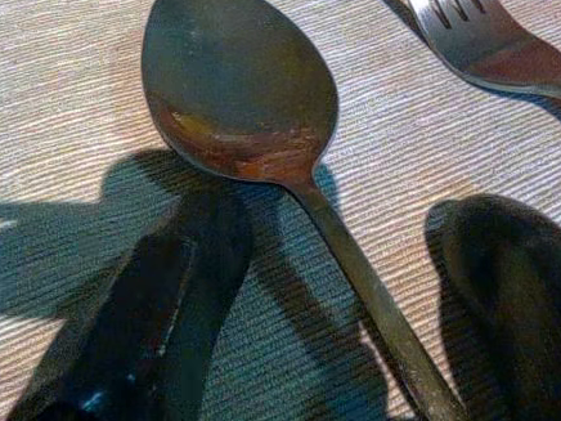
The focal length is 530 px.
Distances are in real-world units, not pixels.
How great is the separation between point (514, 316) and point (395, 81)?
0.07m

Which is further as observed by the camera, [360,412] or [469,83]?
[469,83]

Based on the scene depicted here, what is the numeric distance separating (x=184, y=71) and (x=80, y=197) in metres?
0.04

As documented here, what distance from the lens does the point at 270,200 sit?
113 millimetres

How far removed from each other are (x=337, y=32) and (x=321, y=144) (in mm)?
38

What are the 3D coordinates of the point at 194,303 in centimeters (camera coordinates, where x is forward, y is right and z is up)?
(7.6, -1.2, -1.3)

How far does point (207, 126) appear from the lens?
4.63 inches

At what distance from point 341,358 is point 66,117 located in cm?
8.6

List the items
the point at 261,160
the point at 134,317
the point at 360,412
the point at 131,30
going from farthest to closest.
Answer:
the point at 131,30, the point at 261,160, the point at 360,412, the point at 134,317

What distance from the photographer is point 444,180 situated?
0.360ft

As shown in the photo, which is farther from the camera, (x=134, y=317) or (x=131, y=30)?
(x=131, y=30)

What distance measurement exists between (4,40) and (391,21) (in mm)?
107

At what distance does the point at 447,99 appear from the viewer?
12.0cm

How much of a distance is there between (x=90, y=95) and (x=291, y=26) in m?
0.05

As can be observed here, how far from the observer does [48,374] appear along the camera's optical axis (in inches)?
2.60

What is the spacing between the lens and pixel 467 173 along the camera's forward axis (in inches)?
4.33

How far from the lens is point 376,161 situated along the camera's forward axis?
11.3 cm

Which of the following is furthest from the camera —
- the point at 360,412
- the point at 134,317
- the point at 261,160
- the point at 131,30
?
the point at 131,30

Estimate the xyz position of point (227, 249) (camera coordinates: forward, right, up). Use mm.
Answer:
(95, -9, -7)

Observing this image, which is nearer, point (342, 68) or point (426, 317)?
point (426, 317)

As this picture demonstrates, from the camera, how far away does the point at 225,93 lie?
0.399 feet

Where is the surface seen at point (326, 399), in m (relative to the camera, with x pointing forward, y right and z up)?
(0.091, 0.008, -0.032)

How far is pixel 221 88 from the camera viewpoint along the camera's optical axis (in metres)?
0.12
